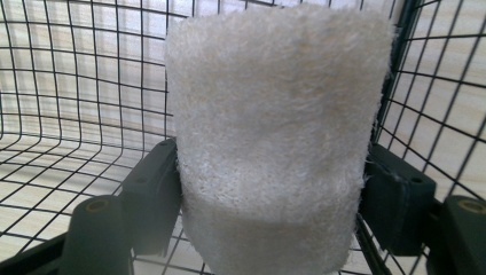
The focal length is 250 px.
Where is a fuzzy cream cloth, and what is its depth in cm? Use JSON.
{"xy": [275, 142], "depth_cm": 5.7}
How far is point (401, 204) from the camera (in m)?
0.067
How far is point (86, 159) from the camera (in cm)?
15.7
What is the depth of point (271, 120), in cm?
5.5
